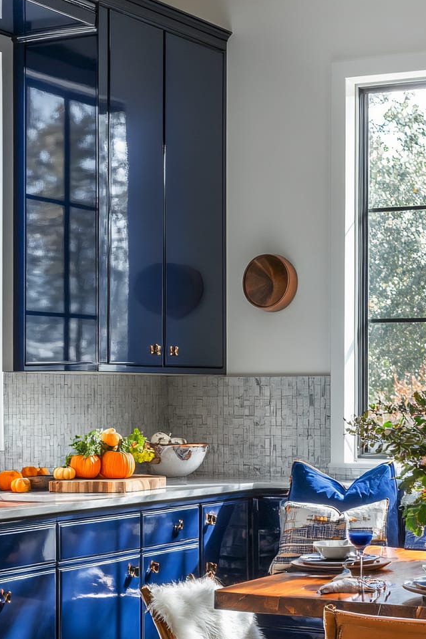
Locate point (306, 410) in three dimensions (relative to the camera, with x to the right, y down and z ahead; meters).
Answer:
(0.47, 0.46, 5.80)

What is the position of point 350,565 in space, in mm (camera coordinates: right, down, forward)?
(413, 739, 3453)

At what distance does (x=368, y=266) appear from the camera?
577 cm

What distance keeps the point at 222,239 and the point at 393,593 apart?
10.7 feet

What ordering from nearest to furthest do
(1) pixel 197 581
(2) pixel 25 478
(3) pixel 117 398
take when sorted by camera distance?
1. (1) pixel 197 581
2. (2) pixel 25 478
3. (3) pixel 117 398

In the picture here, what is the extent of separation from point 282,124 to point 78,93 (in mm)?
1224

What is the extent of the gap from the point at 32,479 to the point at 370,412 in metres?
1.68

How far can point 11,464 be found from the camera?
518 cm

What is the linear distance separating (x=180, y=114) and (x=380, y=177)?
1.03 m

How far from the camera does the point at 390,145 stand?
18.8ft

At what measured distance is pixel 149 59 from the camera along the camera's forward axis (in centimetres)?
554

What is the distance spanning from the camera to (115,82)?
5.32 m

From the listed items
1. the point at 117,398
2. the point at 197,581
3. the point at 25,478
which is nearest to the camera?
the point at 197,581

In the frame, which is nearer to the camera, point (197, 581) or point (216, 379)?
point (197, 581)

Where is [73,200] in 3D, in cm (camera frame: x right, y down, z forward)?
(-61, -52, 514)

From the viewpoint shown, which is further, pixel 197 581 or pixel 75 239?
pixel 75 239

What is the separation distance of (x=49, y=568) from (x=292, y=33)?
3.05 meters

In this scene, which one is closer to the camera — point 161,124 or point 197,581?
point 197,581

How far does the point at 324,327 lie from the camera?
5784 mm

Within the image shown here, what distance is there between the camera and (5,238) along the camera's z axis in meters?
5.14

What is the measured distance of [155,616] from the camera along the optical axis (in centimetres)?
339

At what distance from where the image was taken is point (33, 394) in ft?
17.5

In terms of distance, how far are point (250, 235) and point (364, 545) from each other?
3037 millimetres
